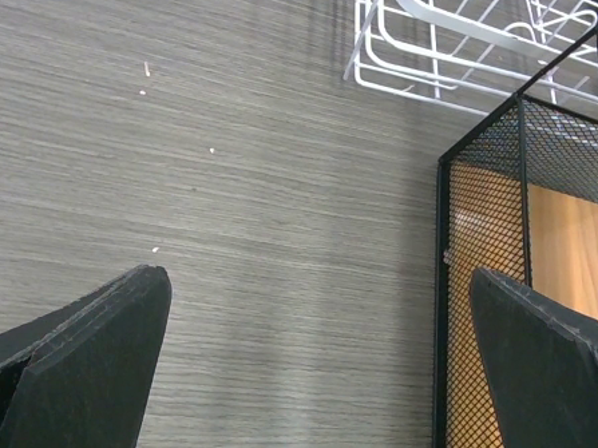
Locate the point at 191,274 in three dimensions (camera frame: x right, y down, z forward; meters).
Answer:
(-0.059, 0.028, 0.298)

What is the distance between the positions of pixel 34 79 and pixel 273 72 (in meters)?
0.15

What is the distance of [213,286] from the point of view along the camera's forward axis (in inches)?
11.78

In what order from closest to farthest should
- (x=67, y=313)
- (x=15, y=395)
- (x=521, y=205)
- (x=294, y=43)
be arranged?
(x=15, y=395) → (x=67, y=313) → (x=521, y=205) → (x=294, y=43)

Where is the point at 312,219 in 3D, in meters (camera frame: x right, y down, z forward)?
(0.009, -0.003, 0.331)

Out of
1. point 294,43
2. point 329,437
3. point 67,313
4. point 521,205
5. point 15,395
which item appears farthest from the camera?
point 294,43

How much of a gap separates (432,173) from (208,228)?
166 millimetres

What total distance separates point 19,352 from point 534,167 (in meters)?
0.35

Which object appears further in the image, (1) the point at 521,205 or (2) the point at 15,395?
(1) the point at 521,205

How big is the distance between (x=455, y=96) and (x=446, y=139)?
4.2 centimetres

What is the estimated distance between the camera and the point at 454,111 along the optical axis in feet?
1.30

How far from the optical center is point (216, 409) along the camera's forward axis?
27.8cm

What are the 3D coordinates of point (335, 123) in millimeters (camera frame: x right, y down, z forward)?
(25, -69, 361)

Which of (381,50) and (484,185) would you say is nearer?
(484,185)

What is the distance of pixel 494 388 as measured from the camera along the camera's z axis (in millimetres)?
131

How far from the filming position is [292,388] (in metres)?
0.29

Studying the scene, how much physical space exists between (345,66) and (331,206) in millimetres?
113

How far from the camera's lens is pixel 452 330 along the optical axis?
319mm

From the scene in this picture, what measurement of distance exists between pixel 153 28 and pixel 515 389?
314mm

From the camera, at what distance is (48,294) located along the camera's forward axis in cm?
27.3

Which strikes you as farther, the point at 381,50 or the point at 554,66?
the point at 381,50

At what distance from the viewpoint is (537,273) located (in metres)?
0.35

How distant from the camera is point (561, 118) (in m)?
0.31
